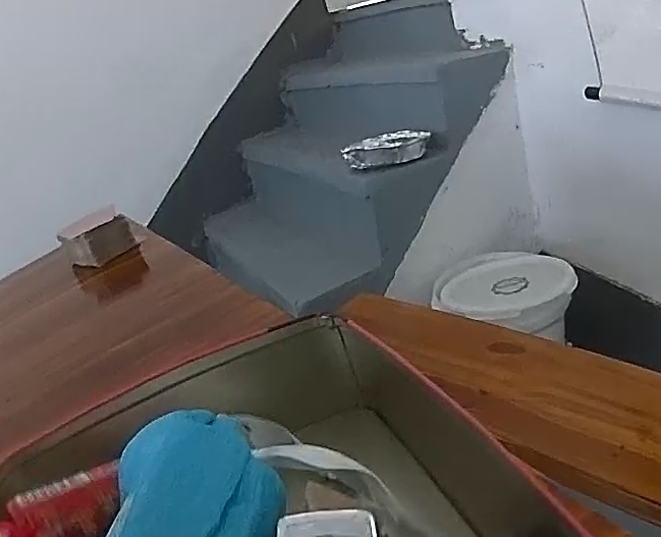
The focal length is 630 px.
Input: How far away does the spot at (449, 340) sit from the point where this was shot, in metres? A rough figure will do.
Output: Roughly 0.94 m.
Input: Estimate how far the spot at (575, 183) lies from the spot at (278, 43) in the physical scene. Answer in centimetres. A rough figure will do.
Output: About 121 cm apart.
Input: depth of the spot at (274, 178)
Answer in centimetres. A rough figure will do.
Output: It's 189 cm away.
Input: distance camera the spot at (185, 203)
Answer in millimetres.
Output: Depth: 2086 mm.
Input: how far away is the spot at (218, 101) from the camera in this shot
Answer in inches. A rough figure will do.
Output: The depth is 81 in.
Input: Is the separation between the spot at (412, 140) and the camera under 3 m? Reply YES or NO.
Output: YES
